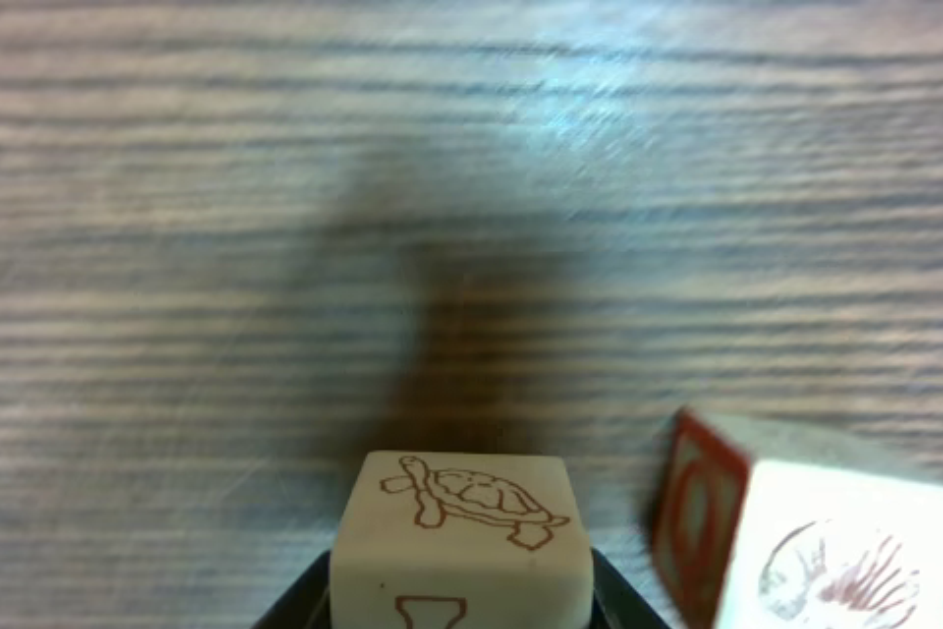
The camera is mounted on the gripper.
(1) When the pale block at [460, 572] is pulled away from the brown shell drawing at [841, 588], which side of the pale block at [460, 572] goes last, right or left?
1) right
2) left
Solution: 1
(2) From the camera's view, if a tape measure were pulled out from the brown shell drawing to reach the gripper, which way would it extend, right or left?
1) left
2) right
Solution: 1
